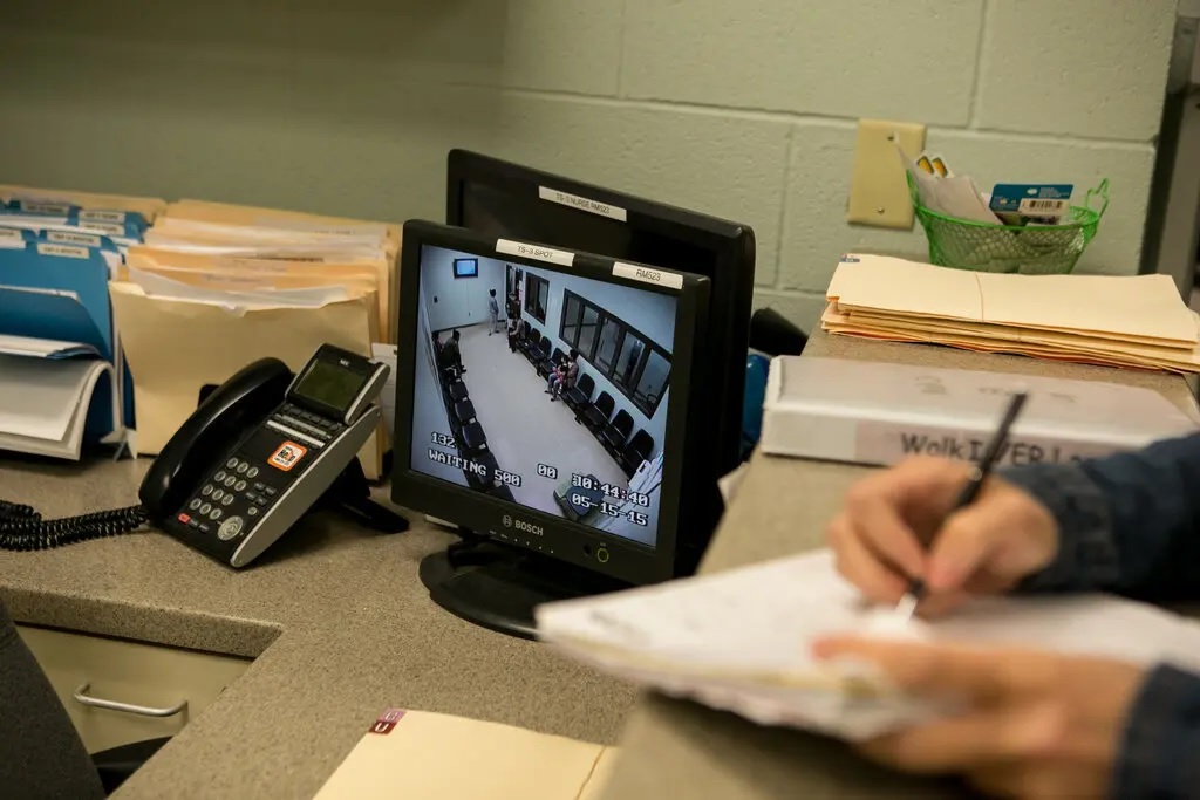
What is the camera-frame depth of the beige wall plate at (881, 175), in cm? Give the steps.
Edge pixels: (893, 122), (878, 228)
Physical span across the view ≈ 15.1 cm
Span in the image = √((893 - 878)² + (228 - 122)²) = 107 px
Focal length ≈ 1290 px
Depth = focal length × physical span / span in the image = 1290 × 15.1 / 107 = 182.0 cm
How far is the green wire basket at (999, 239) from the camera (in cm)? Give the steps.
Edge pixels: (916, 218), (1108, 204)
Physical span across the view ≈ 22.3 cm
Span in the image = √((1108 - 916)² + (218 - 204)²) = 193 px
Depth = focal length × physical span / span in the image = 1290 × 22.3 / 193 = 149.1 cm
